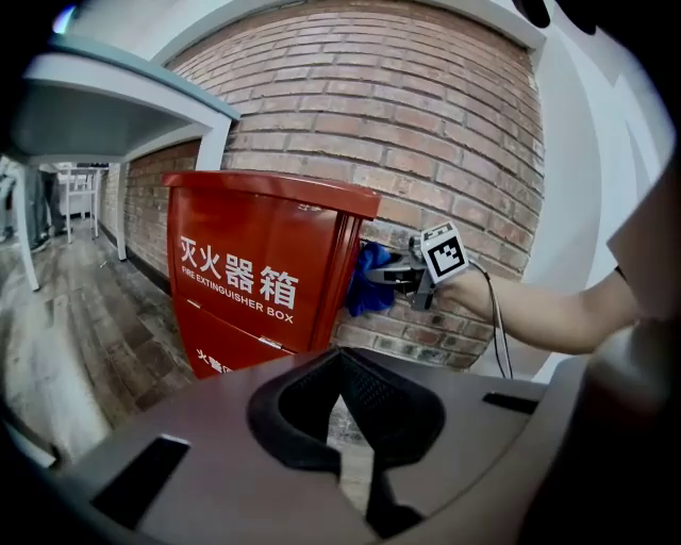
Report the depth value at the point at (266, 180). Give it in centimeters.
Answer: Depth: 13.9 centimeters.
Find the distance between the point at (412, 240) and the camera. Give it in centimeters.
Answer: Around 29.0 centimeters.
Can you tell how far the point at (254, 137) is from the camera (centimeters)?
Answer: 34.9 centimeters, roughly.
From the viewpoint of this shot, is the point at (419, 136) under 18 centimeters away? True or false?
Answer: false
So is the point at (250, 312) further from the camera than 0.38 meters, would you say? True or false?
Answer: false
